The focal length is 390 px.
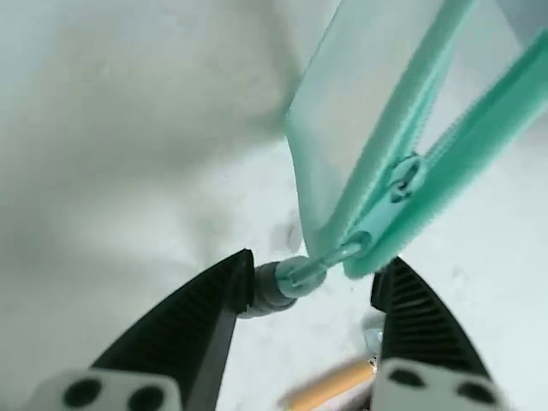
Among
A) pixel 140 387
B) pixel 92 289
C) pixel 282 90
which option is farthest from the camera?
pixel 282 90

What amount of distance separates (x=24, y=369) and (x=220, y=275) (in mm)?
149

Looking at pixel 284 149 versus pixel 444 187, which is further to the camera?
pixel 284 149

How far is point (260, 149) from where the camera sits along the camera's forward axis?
266mm

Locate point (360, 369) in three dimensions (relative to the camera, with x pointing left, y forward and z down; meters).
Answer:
(-0.053, 0.262, 0.111)

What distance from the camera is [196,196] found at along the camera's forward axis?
0.244 metres

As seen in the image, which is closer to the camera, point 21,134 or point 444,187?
point 444,187

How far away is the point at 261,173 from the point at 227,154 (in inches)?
1.03

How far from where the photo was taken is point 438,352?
8.4 cm

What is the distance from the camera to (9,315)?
0.197 m

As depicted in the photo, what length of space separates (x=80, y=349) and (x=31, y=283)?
4.3 centimetres

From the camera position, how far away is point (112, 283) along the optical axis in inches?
8.54

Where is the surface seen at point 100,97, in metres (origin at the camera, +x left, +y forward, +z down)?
(0.109, 0.232, -0.065)

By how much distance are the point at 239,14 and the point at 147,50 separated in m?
0.074

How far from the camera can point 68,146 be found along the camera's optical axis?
22.1 centimetres

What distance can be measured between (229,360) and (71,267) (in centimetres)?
10.5

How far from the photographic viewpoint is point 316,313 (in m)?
0.260

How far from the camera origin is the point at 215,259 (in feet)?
0.792

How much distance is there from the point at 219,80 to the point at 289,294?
0.189m

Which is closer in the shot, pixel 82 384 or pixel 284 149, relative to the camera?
pixel 82 384

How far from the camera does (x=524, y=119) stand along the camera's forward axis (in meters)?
0.080

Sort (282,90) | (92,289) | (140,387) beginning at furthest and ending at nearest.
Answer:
(282,90) → (92,289) → (140,387)

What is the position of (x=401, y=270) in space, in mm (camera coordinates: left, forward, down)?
(-36, 117, 19)
